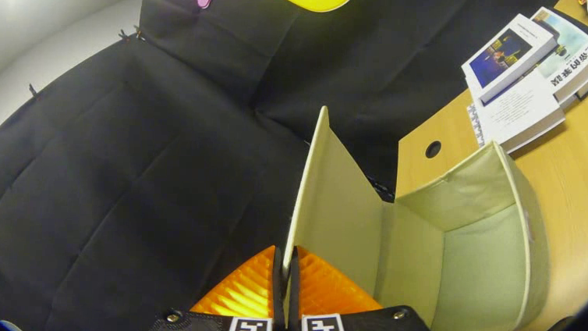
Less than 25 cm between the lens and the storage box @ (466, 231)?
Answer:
no
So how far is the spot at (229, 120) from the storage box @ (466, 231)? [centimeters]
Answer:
83.3 cm
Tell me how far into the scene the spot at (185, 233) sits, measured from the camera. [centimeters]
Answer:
66.0 cm
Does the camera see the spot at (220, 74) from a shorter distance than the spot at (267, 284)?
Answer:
no
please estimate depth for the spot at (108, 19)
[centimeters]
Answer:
145.7 cm
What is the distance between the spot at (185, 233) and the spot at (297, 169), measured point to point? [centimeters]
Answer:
47.9 cm
